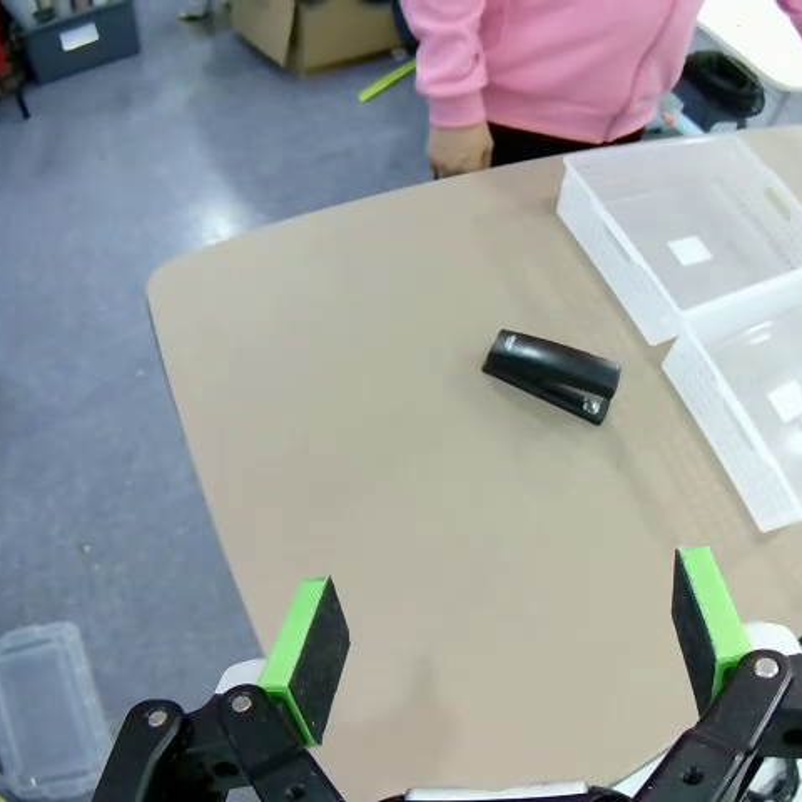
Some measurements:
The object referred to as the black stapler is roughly 11.2cm long.
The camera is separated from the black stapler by 50.4cm.
